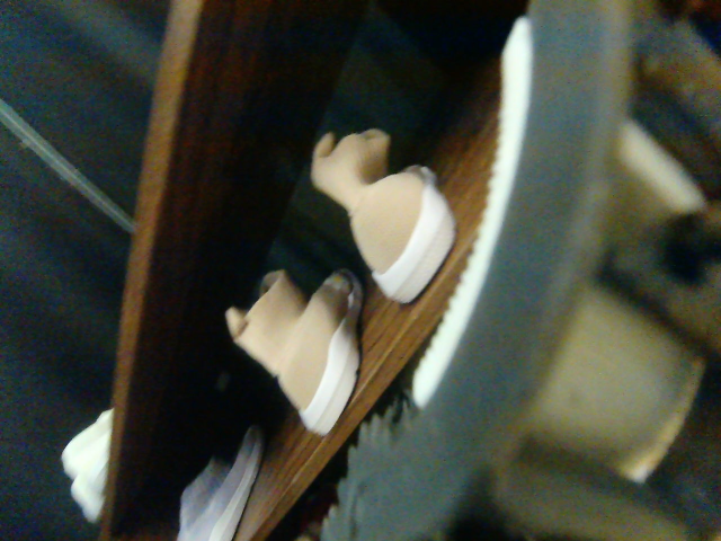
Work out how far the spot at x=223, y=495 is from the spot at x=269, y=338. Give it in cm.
Estimated: 22.4 centimetres.
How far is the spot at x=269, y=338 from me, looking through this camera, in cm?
The depth is 22.6 centimetres.
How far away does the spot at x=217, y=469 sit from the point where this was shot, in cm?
Somewhere near 35.4 centimetres.
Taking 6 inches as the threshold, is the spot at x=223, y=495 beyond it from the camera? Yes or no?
yes
